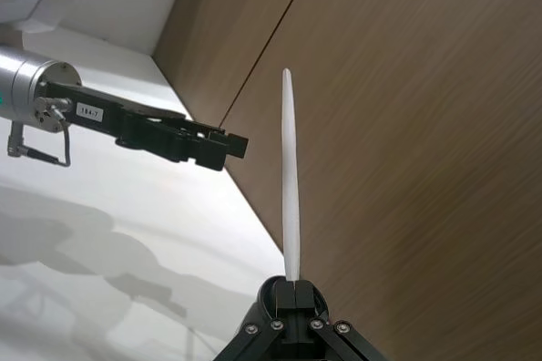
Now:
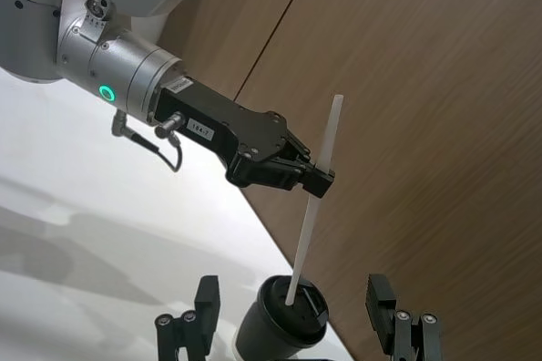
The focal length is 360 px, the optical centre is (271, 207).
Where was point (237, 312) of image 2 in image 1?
[237, 312]
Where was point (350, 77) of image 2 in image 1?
[349, 78]
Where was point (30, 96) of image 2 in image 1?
hidden
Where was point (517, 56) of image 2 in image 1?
[517, 56]
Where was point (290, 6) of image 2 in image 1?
[289, 7]
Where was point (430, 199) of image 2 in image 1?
[430, 198]
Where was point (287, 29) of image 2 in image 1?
[287, 30]
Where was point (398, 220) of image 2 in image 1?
[398, 220]
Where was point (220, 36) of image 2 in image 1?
[220, 37]
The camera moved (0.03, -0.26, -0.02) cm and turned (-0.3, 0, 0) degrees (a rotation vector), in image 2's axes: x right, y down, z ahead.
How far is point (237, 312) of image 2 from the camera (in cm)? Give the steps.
In image 1: (237, 312)
Lens distortion: small
Without the rotation = (237, 312) rotated by (0.3, 0, 0) degrees = (237, 310)
Parallax in y = 310 - 312 = -2 px, too small to triangulate
Estimated depth ≈ 48.0 cm
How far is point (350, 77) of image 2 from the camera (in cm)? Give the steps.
In image 1: (349, 78)
Lens distortion: small
Without the rotation = (349, 78) rotated by (0.3, 0, 0) degrees = (349, 76)
Parallax in x = 349 - 350 = -1 px, too small to triangulate
Estimated depth ≈ 54.2 cm
